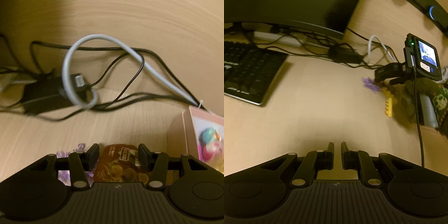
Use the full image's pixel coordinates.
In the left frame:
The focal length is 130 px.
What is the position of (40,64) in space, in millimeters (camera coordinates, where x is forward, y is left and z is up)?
(220, 146, 97)

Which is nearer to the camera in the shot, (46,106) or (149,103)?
(46,106)

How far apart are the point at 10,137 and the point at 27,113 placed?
5.0 cm

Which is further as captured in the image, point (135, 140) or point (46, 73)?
point (46, 73)

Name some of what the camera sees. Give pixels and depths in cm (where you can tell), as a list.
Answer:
- red-brown snack packet (121, 165)
- black power adapter (45, 95): 17.2 cm
- pink box (219, 137)

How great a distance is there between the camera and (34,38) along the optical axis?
182 millimetres

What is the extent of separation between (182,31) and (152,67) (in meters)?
0.078

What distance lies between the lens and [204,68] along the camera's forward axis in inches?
6.65

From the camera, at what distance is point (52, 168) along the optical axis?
6.6cm

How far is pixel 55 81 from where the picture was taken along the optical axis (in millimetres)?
186

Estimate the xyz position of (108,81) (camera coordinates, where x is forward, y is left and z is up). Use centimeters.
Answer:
(22.3, 0.7, 5.5)

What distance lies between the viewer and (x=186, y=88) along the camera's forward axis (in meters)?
0.193

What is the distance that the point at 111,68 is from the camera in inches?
8.14

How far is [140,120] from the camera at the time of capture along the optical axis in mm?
199

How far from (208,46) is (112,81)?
181 mm

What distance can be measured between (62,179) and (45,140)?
65 mm

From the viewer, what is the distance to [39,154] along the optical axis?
0.141 meters
